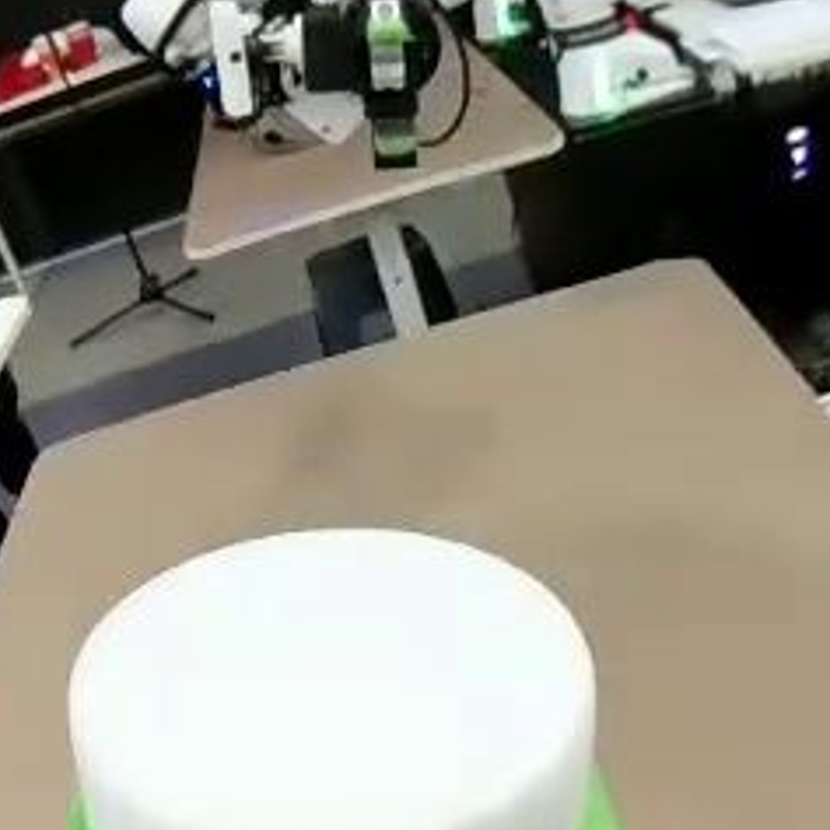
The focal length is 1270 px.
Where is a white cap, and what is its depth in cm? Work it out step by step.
Location: (334, 726)
Opposite edges: (75, 744), (590, 744)
Span in pixels = 590 - 75 = 515 px
True span ~ 4.7 cm
Depth = focal length * true span / span in pixels = 1270 * 4.7 / 515 = 11.6 cm
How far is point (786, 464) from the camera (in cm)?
72.9
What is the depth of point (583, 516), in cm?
74.8
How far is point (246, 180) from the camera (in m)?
2.089
